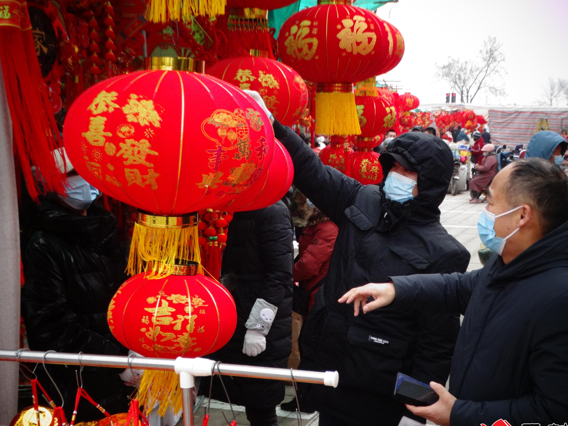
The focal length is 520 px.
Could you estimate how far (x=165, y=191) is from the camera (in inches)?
53.1

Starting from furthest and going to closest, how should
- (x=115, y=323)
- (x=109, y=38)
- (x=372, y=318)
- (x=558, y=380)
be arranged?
(x=109, y=38)
(x=372, y=318)
(x=115, y=323)
(x=558, y=380)

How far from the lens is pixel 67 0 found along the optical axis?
2.38m

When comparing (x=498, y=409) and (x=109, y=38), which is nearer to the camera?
(x=498, y=409)

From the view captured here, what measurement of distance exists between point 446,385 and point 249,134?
3.57 m

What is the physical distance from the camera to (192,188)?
1.36 m

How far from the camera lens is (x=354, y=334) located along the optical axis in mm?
2063

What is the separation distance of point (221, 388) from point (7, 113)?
168cm

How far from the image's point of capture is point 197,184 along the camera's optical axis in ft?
4.43

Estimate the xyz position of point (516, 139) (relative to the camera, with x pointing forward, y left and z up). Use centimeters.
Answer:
(2249, -1019, 322)

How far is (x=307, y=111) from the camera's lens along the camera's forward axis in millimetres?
4342

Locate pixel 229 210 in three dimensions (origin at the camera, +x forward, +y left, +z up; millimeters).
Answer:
(1841, 193, 10)

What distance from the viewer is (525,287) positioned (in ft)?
4.83

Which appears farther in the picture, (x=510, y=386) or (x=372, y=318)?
(x=372, y=318)

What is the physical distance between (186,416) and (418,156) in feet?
4.39

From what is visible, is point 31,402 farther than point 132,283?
Yes

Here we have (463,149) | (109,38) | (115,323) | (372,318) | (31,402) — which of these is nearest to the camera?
(115,323)

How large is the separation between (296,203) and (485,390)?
8.10 feet

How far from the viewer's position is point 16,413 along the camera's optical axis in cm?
204

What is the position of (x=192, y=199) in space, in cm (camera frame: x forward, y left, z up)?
(140, 25, 4)

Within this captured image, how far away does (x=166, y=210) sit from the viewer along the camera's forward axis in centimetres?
145

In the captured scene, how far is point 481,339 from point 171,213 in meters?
1.00

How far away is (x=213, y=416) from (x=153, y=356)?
2323mm
